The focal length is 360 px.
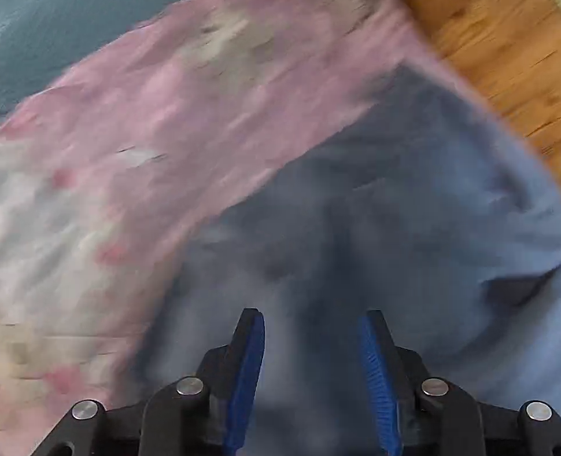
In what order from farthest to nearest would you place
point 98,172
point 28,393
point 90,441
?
point 98,172 → point 28,393 → point 90,441

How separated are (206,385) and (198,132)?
155 millimetres

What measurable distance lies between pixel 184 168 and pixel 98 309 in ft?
0.29

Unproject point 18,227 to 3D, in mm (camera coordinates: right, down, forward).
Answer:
(-129, 0, 140)

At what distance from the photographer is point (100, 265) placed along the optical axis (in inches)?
6.13

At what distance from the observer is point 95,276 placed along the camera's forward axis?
15.3 cm

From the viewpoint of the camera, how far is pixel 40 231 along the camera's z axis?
5.74 inches

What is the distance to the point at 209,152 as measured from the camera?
19.8 centimetres

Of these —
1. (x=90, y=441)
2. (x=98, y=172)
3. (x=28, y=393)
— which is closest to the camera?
(x=90, y=441)

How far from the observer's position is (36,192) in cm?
14.8

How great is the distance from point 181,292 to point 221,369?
0.309 ft

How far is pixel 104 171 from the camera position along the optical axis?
169mm

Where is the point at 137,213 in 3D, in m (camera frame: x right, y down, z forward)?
(-0.073, -0.007, 0.171)

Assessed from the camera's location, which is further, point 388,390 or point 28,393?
point 28,393

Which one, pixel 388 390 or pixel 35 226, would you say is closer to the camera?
pixel 388 390

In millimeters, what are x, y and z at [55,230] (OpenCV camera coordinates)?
(-111, 2, 150)

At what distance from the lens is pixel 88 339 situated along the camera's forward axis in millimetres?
143

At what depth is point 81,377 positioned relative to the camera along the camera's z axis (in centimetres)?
13.6

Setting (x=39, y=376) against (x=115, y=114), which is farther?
(x=115, y=114)

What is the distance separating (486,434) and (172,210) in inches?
6.57

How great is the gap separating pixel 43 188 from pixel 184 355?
4.28 inches

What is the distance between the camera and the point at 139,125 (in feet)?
0.60
